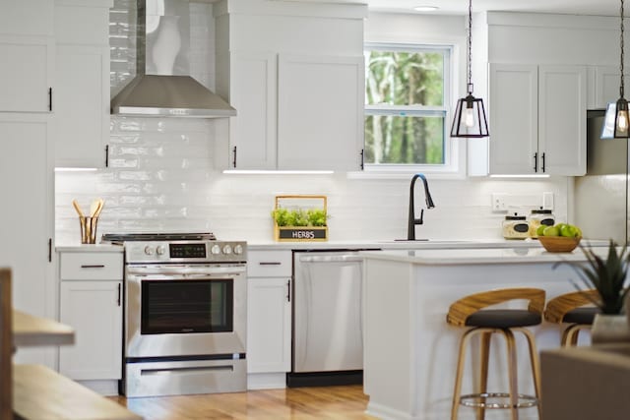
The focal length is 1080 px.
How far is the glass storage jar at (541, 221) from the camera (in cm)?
782.0
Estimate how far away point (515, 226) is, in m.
7.723
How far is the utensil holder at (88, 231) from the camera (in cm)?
678.1
